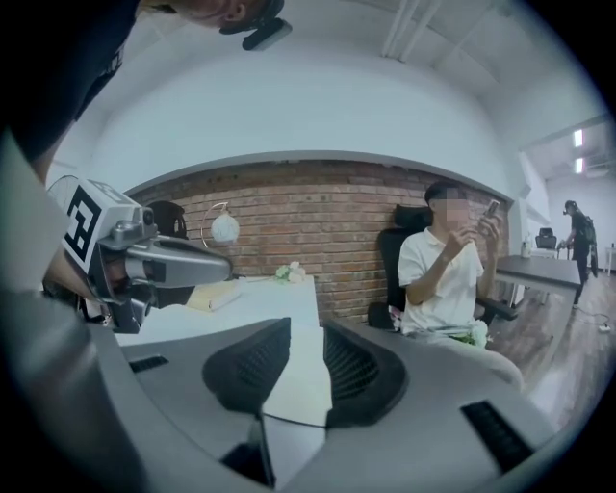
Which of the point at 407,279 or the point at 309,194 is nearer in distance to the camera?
the point at 407,279

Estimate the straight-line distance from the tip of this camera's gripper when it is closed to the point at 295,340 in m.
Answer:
0.22

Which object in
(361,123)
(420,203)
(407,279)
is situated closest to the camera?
(407,279)

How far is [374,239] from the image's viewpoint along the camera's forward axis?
852 millimetres

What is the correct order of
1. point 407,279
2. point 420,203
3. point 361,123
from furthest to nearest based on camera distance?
point 420,203, point 361,123, point 407,279

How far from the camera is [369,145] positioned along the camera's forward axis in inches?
27.26

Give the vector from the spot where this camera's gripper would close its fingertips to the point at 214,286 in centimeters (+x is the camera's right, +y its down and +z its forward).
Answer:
(-34.7, 9.3, 36.6)

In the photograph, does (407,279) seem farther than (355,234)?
No

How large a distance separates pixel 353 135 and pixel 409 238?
2.132 feet

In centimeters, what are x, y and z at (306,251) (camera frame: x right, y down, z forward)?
(-1.8, 2.7, 83.8)

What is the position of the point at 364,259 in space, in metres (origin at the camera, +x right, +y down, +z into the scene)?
(0.334, 0.075, 0.854)

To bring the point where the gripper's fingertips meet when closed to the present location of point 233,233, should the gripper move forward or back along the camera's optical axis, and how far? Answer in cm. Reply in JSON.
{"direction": "forward", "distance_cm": 52.1}

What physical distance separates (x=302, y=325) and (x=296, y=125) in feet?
3.07

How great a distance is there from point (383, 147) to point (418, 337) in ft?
3.14

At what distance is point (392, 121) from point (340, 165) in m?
0.48

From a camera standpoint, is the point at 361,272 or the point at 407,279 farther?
the point at 361,272

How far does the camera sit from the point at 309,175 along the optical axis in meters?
0.82

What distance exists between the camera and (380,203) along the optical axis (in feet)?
2.78

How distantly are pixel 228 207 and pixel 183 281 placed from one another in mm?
832

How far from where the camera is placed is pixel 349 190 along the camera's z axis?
2.738 feet

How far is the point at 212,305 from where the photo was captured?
1.210ft

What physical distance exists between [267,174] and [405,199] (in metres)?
0.92

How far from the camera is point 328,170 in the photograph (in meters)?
0.82

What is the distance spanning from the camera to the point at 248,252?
0.82 m

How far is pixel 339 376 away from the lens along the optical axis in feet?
0.26

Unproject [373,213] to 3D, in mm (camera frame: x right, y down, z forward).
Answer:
(399, -211, 847)

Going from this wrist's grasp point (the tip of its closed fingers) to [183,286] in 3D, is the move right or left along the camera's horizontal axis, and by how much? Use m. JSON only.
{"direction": "left", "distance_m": 0.123}
